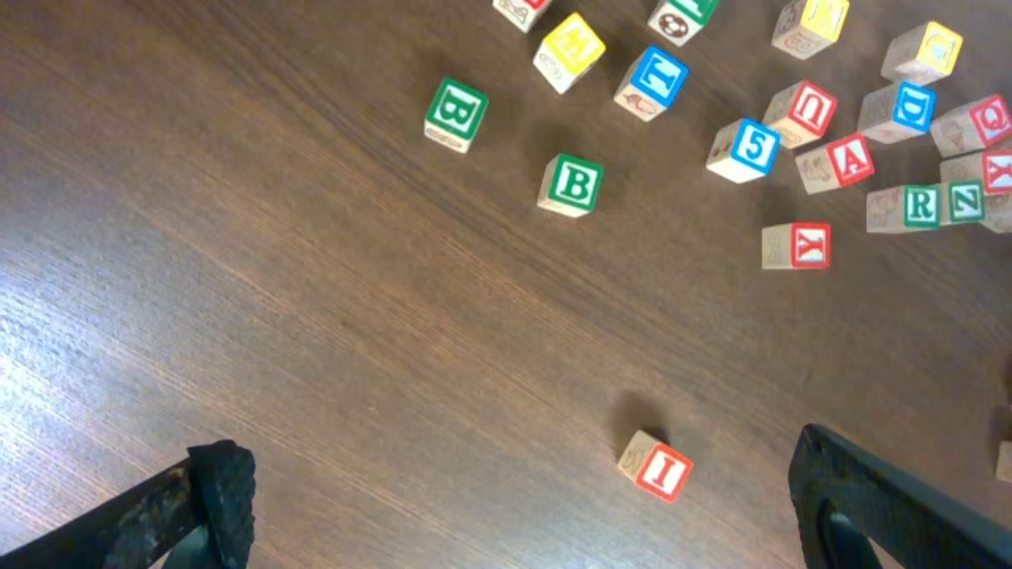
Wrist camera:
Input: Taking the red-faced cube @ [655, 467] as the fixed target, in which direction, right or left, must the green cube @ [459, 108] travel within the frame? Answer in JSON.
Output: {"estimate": "right"}
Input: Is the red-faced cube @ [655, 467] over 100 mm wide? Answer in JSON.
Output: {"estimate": false}
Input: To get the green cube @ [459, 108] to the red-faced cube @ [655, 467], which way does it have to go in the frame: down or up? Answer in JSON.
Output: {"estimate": "down"}
